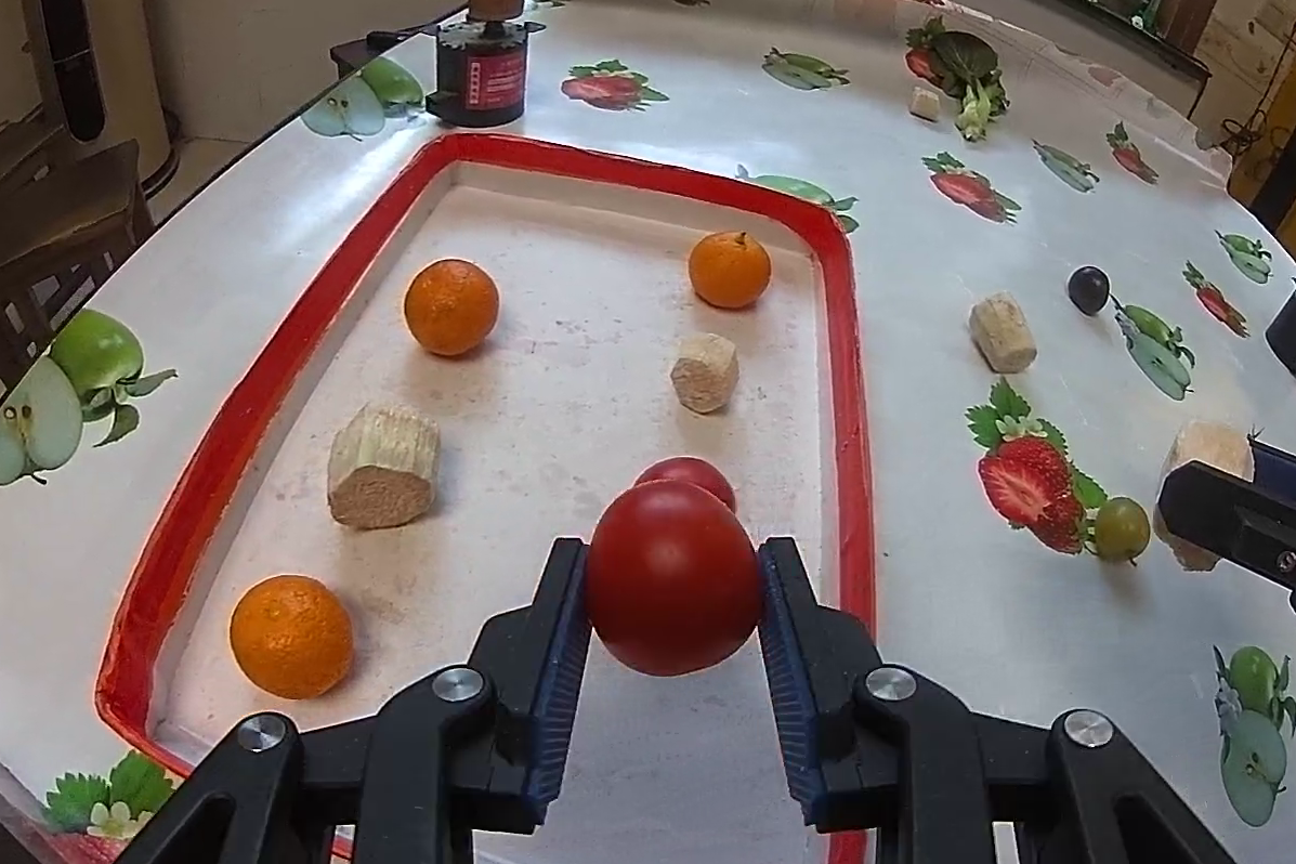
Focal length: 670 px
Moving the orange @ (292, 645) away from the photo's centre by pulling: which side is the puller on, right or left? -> left
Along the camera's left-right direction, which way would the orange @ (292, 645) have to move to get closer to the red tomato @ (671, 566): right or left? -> right
